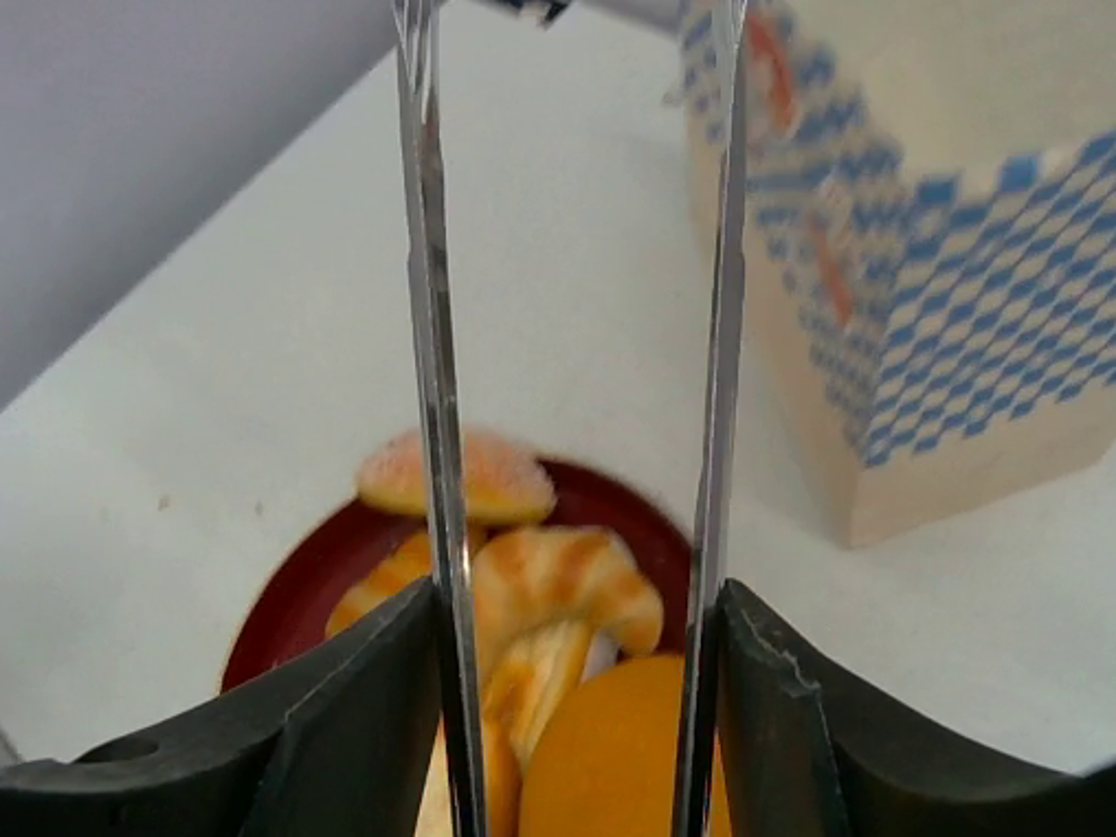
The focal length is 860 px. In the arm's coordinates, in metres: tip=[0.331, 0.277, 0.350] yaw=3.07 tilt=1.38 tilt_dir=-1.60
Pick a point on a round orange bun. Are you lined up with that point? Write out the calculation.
Round orange bun: pixel (598, 785)
Where the gripper would land if it went straight down: (727, 835)
Offset right in the image ≈ -0.047 m
Offset up in the image ≈ 0.010 m
Image right, in the arm's axes = (cos(yaw), sin(yaw)) = (cos(3.07), sin(3.07)) = (-0.997, 0.072)
Image up, in the arm's axes = (-sin(yaw), cos(yaw)) = (-0.072, -0.997)
Move = offset right × image right + offset up × image up = -0.047 × (-0.997, 0.072) + 0.010 × (-0.072, -0.997) = (0.046, -0.013) m
Target = tip + move = (0.331, 0.277) + (0.046, -0.013) = (0.377, 0.264) m
Distance to move = √(0.046² + (-0.013)²) = 0.048 m
Lined up (within 0.02 m)? 0.048 ≥ 0.02, so no
